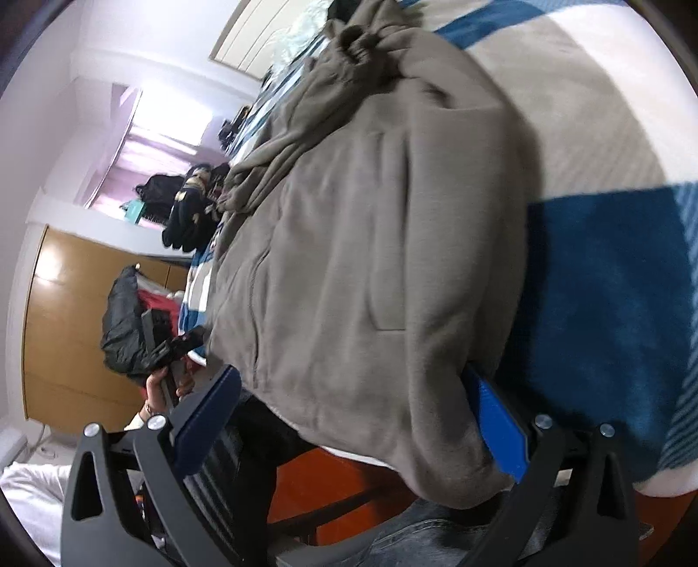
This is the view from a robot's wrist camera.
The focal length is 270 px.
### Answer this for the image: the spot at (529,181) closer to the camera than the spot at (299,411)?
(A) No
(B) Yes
(B)

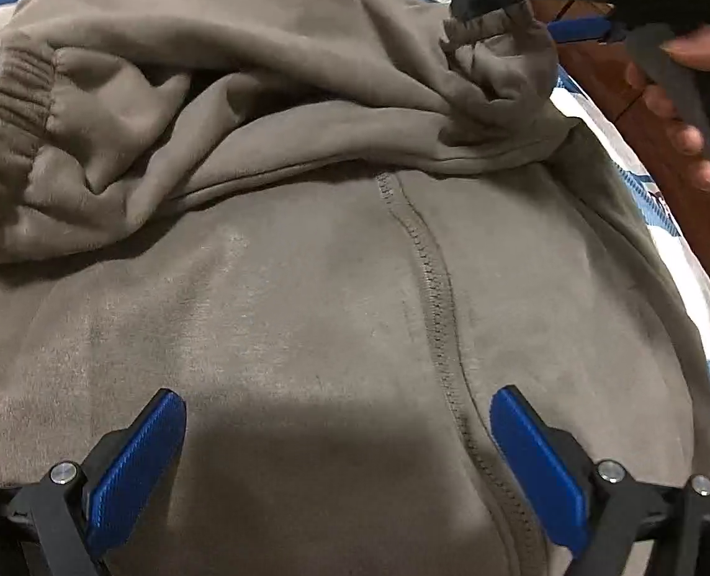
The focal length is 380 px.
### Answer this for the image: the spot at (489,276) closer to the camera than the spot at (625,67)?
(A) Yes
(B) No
(A)

